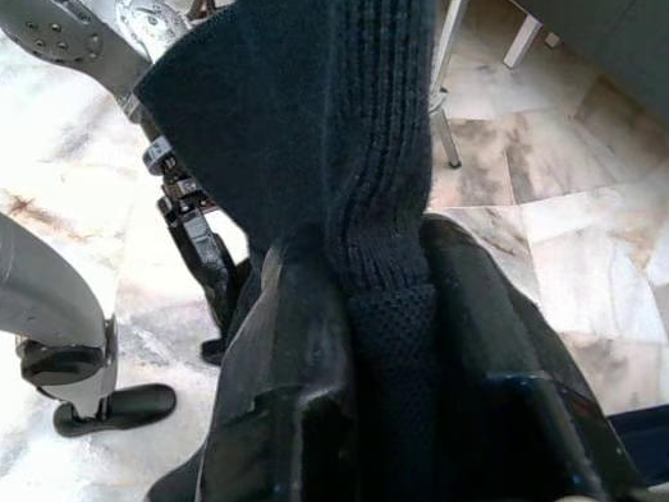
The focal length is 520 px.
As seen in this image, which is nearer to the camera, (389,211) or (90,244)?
(389,211)

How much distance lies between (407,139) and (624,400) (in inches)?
44.34

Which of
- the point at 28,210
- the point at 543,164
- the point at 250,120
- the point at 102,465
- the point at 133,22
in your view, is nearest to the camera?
the point at 250,120

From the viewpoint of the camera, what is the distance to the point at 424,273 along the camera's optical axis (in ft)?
0.231

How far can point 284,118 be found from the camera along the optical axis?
104 mm

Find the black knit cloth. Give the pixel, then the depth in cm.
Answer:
(357, 142), 6.6 cm

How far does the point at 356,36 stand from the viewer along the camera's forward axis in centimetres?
6.2

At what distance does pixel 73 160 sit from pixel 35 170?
75 millimetres

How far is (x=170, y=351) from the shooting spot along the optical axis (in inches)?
35.29

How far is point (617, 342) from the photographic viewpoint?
1059 mm

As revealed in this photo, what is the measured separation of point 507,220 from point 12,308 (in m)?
1.015

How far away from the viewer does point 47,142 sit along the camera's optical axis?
1.099 meters

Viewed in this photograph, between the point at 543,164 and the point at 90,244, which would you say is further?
the point at 543,164

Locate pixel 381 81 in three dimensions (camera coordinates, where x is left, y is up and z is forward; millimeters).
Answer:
(-6, 21, 63)

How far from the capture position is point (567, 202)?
1.244 meters

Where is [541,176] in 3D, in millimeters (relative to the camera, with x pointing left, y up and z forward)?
(-513, 184, 1278)

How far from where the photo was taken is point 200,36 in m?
0.104

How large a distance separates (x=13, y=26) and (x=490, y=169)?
44.58 inches
